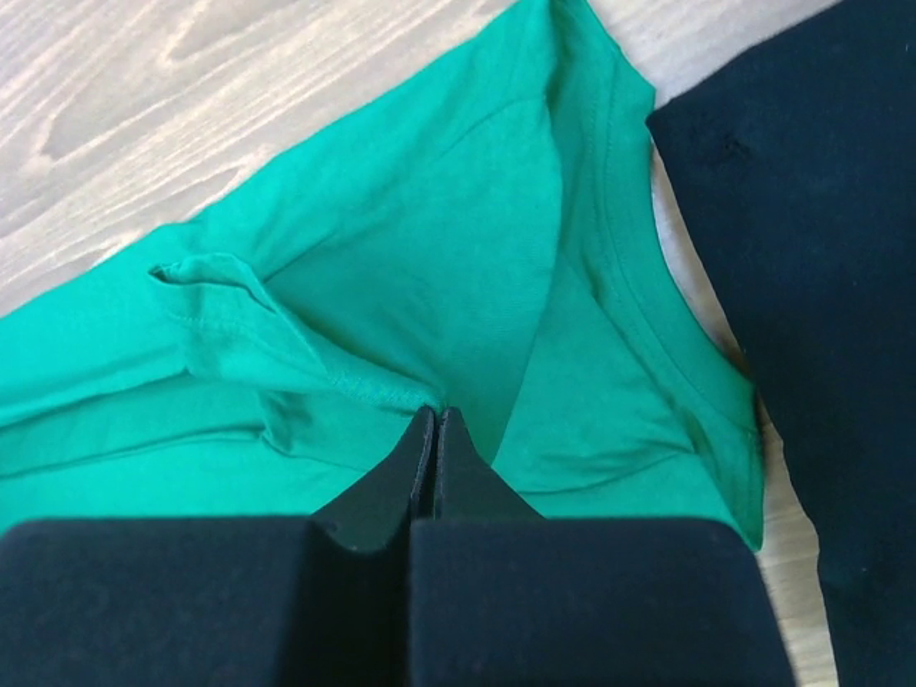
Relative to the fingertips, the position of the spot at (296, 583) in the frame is lower.
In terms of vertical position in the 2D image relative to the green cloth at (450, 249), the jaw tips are further down.
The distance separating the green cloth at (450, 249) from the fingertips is 129 millimeters.
